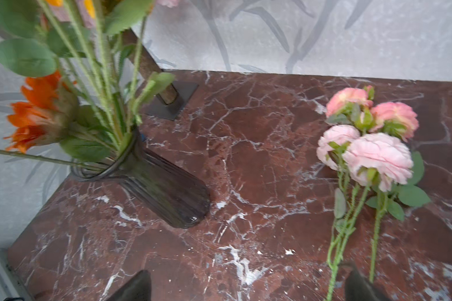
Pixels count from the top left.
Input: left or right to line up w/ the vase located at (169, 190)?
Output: left
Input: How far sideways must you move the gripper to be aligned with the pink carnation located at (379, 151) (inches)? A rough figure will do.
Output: right 6 inches
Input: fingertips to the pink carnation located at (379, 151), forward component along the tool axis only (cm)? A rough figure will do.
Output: 16 centimeters
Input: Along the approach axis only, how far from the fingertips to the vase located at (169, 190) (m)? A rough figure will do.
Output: 0.20 meters
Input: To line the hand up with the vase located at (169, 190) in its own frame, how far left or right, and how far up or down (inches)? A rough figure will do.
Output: left 5 inches; down 3 inches
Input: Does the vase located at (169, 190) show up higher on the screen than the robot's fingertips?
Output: yes
